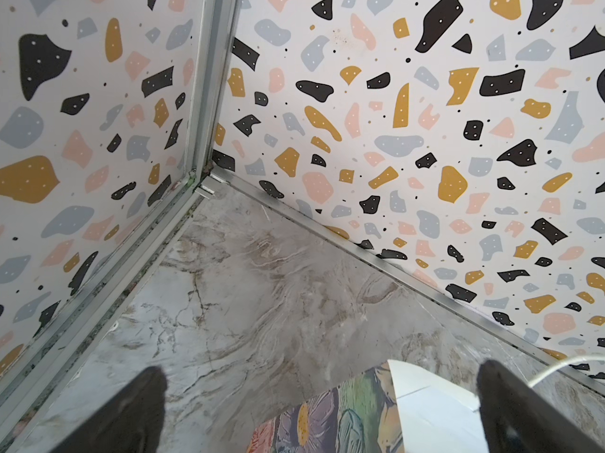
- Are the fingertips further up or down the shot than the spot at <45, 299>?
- Down.
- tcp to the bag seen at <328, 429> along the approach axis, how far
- 0.060m.
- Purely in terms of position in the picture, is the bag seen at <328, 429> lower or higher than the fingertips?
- Lower.
